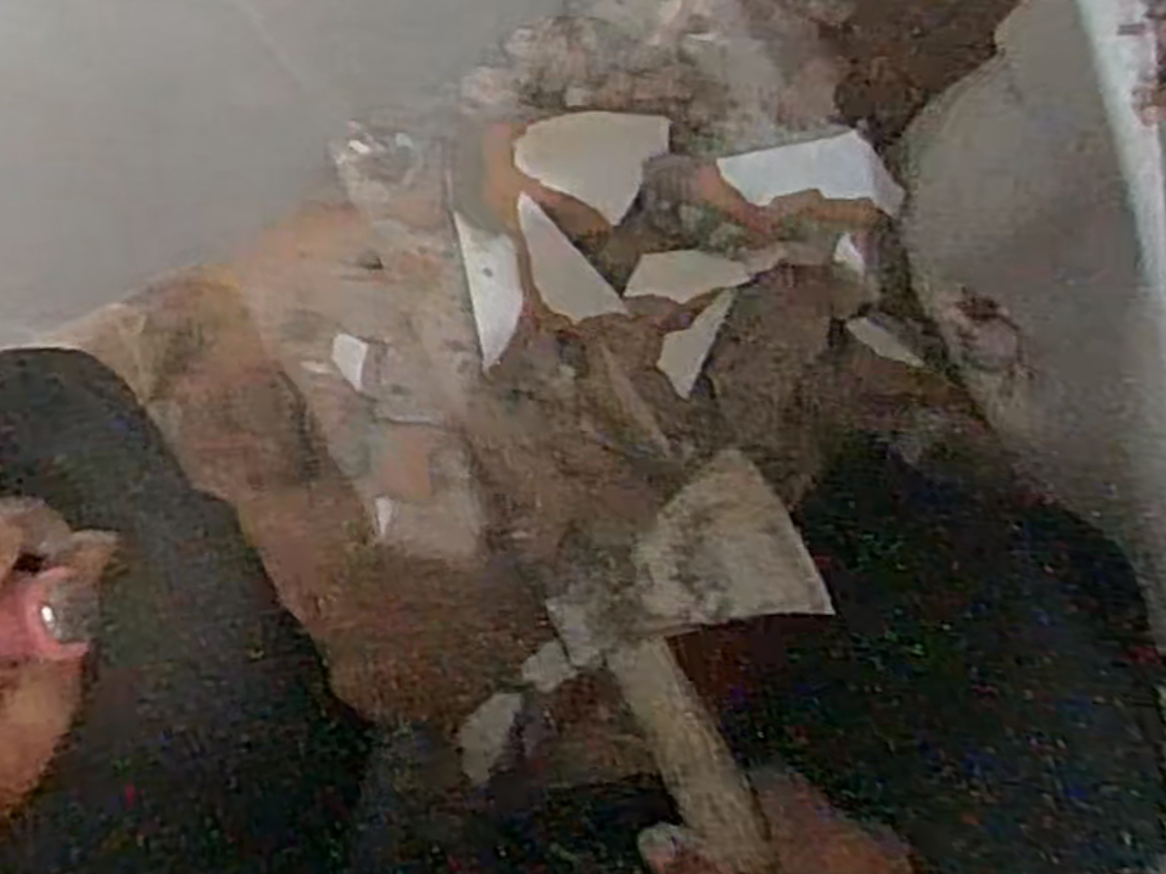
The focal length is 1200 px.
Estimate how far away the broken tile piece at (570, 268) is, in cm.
70.7
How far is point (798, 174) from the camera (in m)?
0.700
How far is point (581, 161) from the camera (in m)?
0.719
